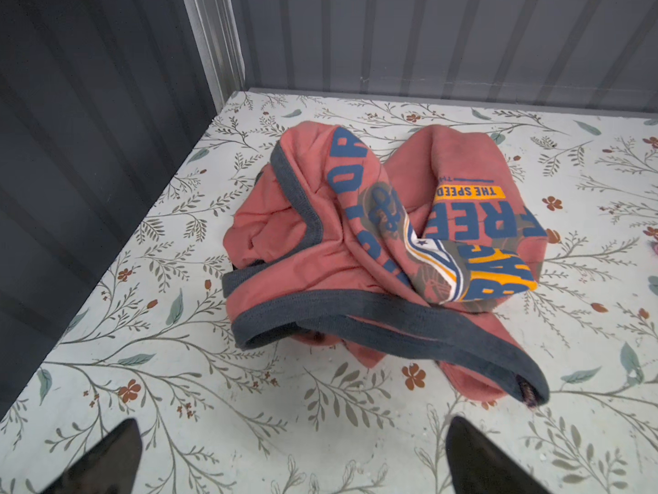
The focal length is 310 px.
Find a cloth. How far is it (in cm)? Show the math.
Position in the image: (342, 274)
Edge pixels: (224, 239), (539, 271)
Apparent size = sqrt((539 - 224)^2 + (271 - 239)^2) = 317 px
True size ≈ 22.7 cm
Distance from the camera = focal length * true size / apparent size = 310 * 22.7 / 317 = 22.2 cm
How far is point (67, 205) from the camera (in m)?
0.290
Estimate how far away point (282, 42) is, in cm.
43.8
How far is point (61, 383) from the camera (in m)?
0.239
